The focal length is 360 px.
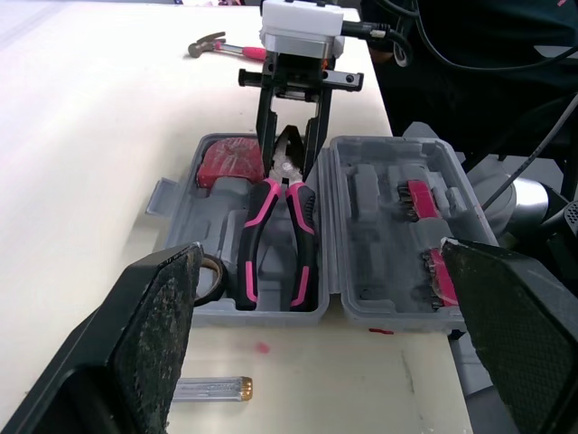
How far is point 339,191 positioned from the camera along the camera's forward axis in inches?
10.82

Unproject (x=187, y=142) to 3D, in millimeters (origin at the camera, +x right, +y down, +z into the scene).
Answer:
(-107, -78, 370)

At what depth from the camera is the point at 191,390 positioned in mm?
201

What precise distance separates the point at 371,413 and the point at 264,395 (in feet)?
0.20

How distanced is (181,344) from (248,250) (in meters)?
0.15

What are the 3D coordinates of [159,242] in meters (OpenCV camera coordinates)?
(-0.105, 0.020, 0.285)

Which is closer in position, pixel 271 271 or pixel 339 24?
pixel 339 24

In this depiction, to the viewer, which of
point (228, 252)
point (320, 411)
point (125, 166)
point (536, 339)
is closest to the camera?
point (536, 339)

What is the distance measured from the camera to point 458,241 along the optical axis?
0.300 ft

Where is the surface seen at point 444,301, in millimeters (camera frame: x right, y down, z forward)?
(99, 54, 227)

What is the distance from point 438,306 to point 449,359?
32mm

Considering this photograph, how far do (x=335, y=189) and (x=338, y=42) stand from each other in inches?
4.13

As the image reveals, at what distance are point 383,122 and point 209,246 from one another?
0.24 metres

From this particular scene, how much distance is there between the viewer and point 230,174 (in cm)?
29.7

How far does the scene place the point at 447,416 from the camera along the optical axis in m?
0.20

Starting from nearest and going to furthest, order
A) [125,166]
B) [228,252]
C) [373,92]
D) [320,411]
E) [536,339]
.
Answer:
1. [536,339]
2. [320,411]
3. [228,252]
4. [125,166]
5. [373,92]

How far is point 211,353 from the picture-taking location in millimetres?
220

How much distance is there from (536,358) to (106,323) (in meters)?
0.08

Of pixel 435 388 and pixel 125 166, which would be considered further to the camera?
pixel 125 166

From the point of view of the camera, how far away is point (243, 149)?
31.9cm

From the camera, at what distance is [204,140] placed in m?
0.33

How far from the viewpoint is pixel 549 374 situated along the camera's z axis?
0.06 metres
